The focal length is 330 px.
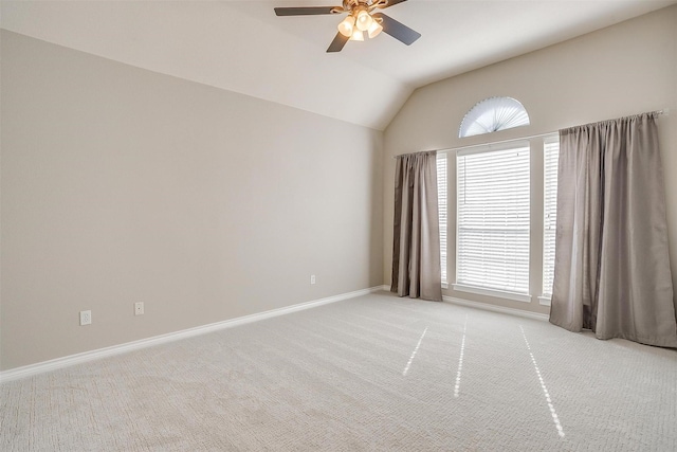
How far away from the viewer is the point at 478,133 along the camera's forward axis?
437 centimetres

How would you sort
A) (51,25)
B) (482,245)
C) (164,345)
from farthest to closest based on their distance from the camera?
(482,245), (164,345), (51,25)

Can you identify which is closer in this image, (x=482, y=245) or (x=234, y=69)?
(x=234, y=69)

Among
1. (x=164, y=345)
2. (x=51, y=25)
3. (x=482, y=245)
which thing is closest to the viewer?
(x=51, y=25)

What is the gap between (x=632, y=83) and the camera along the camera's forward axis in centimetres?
325

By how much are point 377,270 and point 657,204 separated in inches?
137

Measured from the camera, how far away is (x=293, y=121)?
4.27m

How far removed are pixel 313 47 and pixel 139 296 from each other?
125 inches

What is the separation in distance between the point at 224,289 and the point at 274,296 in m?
0.67

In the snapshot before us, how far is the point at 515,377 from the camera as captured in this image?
2.48m

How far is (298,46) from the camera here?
3.59 meters

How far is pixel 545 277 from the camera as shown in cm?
385

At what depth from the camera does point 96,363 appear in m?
2.73

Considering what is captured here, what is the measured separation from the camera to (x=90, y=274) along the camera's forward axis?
2.81 meters

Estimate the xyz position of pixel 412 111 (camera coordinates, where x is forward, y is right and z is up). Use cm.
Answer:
(505, 113, 176)

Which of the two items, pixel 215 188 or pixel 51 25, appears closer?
pixel 51 25

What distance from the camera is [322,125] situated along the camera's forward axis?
461 centimetres

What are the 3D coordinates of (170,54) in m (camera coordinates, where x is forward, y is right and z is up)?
(3.09, -1.58, 1.61)

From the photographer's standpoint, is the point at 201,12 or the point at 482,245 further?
the point at 482,245

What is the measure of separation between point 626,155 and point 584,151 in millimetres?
340

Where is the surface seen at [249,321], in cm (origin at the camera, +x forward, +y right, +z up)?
(384, -105, -111)

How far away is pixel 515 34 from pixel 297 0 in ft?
7.58

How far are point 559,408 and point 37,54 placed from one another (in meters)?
4.52
